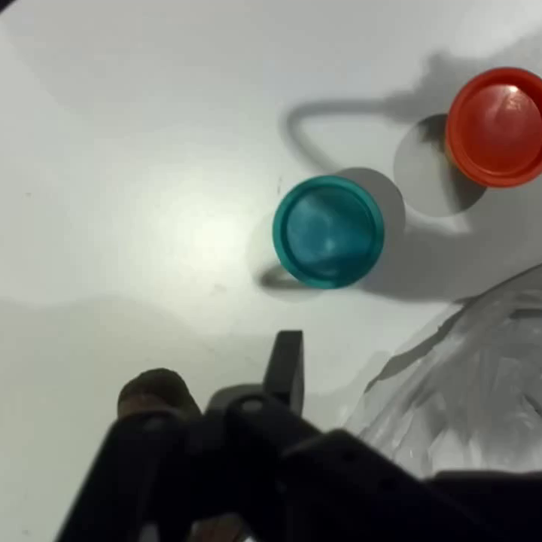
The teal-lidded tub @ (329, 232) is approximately 5.1 centimeters in width.
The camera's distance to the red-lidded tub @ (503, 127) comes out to 24.8 centimeters.
